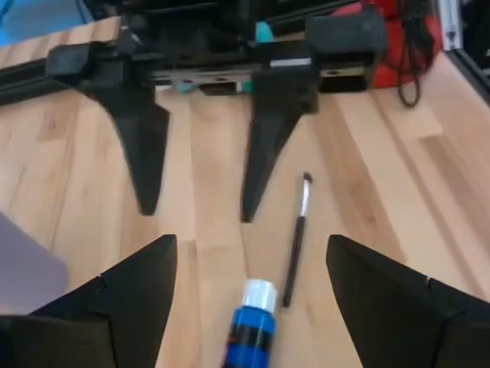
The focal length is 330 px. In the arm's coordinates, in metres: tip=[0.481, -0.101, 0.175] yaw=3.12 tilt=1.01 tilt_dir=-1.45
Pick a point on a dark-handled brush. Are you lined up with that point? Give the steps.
Dark-handled brush: at (296, 240)
Going straight down, the gripper lands at: (296, 352)
Error right in the picture ≈ 0.011 m
Error up in the picture ≈ 0.089 m
Picture right, in the arm's axes = (cos(yaw), sin(yaw)) = (cos(3.12), sin(3.12)) = (-1.000, 0.022)
Picture up, in the arm's axes = (-sin(yaw), cos(yaw)) = (-0.022, -1.000)
Move = error right × picture right + error up × picture up = 0.011 × (-1.000, 0.022) + 0.089 × (-0.022, -1.000) = (-0.013, -0.089) m
Goal = tip + move = (0.481, -0.101) + (-0.013, -0.089) = (0.468, -0.190) m
Length of the move = √((-0.013)² + (-0.089)²) = 0.090 m
Lined up (within 0.02 m)? 0.090 ≥ 0.02, so no
